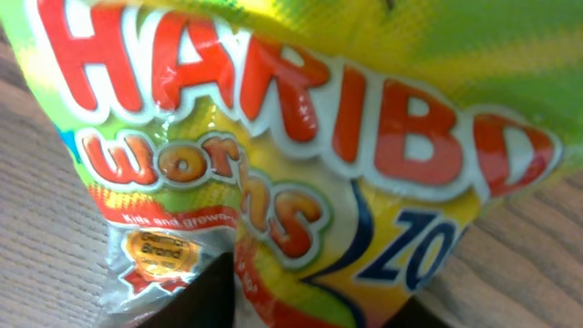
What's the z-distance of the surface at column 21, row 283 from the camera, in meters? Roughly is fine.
0.11 m
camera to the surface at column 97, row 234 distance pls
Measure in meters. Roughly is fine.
0.10 m
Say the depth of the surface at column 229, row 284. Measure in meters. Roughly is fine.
0.08 m
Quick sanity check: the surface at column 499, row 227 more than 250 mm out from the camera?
no
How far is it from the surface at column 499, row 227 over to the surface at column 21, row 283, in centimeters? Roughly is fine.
18 cm
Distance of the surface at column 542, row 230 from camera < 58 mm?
no
